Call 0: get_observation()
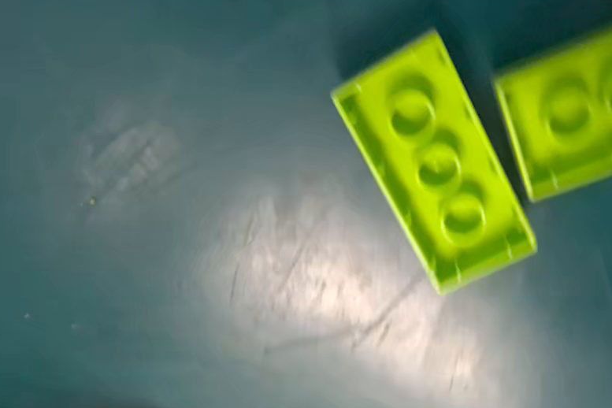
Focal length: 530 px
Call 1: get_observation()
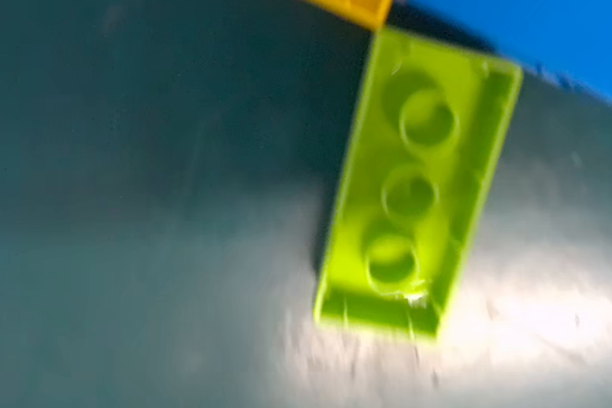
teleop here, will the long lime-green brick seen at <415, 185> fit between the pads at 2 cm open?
no

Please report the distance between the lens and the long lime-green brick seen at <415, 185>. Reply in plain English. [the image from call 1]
Somewhere near 12.0 cm.

